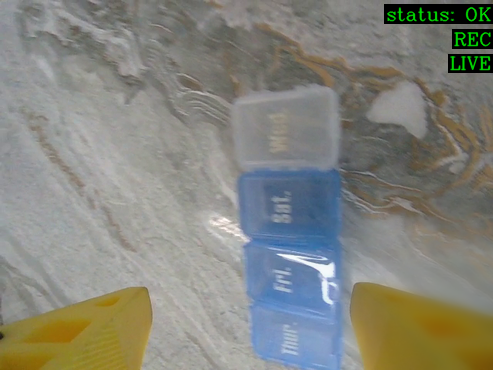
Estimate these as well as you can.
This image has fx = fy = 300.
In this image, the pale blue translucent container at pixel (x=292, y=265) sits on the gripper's right.
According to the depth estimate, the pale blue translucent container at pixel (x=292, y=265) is 11.5 centimeters from the camera.
